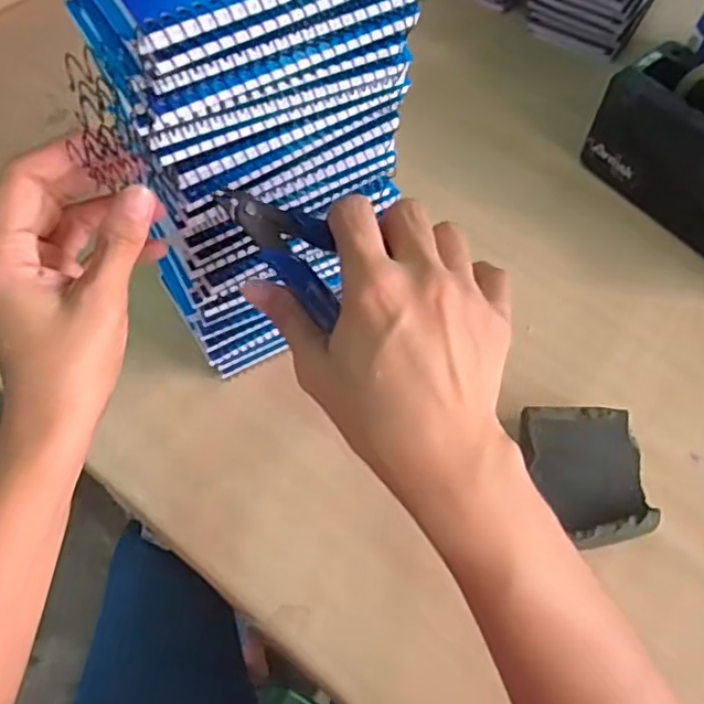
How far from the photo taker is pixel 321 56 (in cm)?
30.2

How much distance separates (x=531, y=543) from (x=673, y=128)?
405 millimetres

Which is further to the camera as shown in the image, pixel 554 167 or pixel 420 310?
pixel 554 167

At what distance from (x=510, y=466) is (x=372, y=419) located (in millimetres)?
60

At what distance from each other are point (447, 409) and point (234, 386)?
26.4 cm

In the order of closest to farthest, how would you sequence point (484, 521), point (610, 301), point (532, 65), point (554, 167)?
point (484, 521)
point (610, 301)
point (554, 167)
point (532, 65)

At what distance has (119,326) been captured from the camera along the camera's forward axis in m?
0.30

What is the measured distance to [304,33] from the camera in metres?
0.29

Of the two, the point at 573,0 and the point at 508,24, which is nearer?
the point at 573,0

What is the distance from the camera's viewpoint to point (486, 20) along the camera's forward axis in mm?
738

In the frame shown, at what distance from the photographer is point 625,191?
59.6 centimetres

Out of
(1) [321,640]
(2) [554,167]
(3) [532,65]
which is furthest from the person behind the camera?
(3) [532,65]

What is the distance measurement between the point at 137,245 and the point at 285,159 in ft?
0.30

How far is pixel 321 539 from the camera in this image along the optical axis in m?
0.46

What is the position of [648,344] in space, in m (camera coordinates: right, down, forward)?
(0.234, -0.006, 0.539)

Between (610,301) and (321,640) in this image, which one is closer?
(321,640)

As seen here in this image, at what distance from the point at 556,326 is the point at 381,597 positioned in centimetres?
24.8

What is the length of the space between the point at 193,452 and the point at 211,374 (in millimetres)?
63

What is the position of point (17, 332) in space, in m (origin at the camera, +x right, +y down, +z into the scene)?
(-0.141, -0.008, 0.284)

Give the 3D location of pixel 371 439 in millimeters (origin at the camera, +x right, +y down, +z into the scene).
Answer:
(8, 35, 275)

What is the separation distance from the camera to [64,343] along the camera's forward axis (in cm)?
28.3

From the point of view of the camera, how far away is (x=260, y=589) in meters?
0.44

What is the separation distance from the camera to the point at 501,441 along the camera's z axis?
0.28 metres
